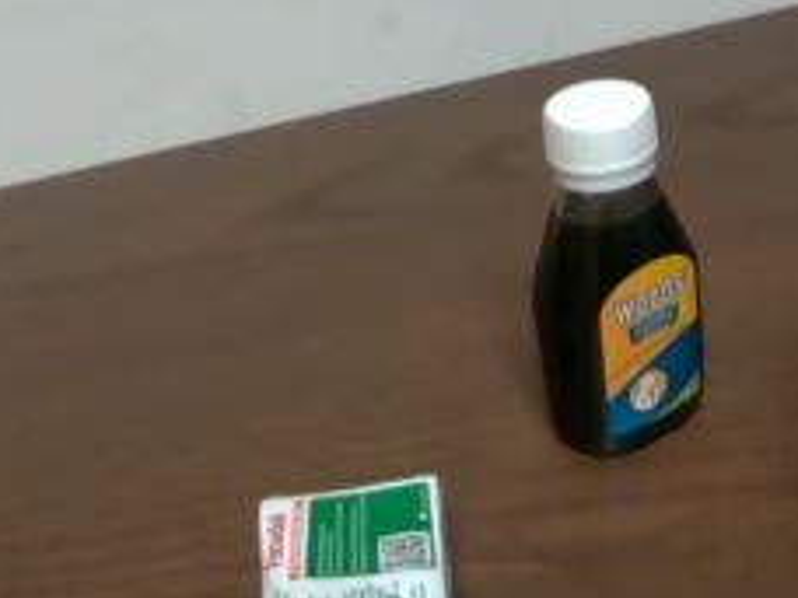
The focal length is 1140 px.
How far is the small dark bottle at (x=617, y=264) from where the picture was taken, in centimeters? Roughly is fine. Leave out the unit.
32

Estimate the small dark bottle at (x=617, y=264)'s real width, not how big it looks in the image. Use centimeters. Roughly is fine. Leave out the unit.
4

